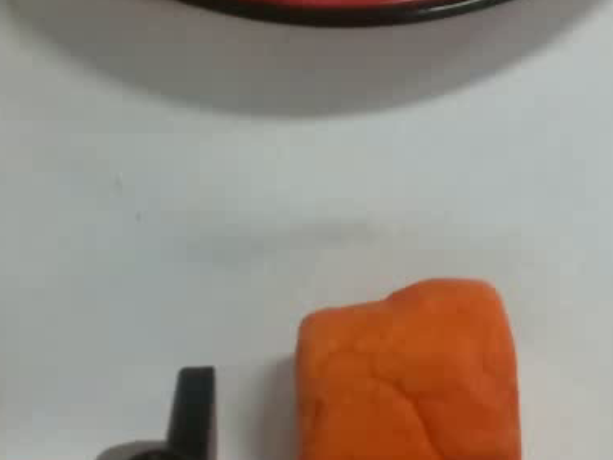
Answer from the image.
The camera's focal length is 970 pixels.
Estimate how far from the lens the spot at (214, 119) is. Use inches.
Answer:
10.2
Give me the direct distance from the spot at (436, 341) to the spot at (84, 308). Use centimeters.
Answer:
9.7
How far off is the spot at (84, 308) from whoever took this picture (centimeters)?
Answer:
25.0
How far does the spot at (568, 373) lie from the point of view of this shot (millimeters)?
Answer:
254
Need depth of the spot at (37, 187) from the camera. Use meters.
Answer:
0.254
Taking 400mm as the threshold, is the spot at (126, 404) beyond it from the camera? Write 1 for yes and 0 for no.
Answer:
0
